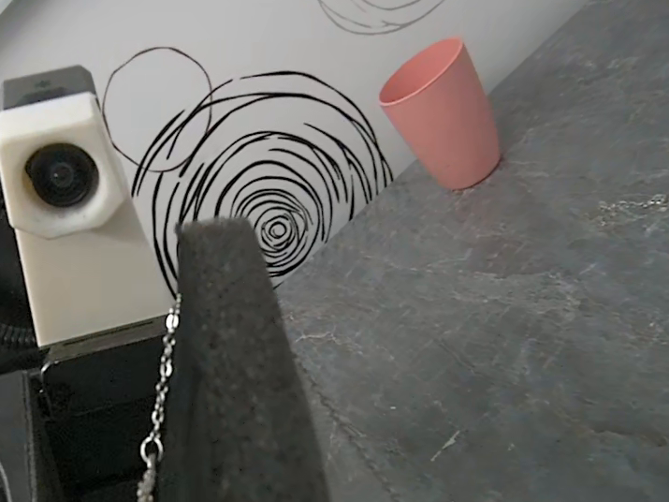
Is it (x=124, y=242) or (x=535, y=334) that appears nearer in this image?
(x=124, y=242)

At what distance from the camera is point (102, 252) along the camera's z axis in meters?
0.20

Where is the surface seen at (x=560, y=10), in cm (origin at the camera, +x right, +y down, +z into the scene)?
(23.7, -23.9, 81.4)

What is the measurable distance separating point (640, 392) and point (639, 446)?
0.105 feet

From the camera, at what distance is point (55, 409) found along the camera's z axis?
0.19 meters

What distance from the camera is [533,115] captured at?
64.8 centimetres

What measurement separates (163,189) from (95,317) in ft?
1.71

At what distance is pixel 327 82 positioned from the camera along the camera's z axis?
0.74 metres

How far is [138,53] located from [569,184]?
42.3 cm

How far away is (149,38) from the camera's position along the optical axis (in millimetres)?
660

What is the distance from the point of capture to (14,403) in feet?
0.56

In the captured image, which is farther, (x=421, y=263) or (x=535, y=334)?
(x=421, y=263)

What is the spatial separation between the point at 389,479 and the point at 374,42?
0.48 metres

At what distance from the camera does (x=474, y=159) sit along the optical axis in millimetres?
605

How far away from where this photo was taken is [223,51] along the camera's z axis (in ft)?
2.27

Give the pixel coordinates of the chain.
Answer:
(152, 442)

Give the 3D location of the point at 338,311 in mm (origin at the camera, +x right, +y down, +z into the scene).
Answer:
(0, 55, 602)
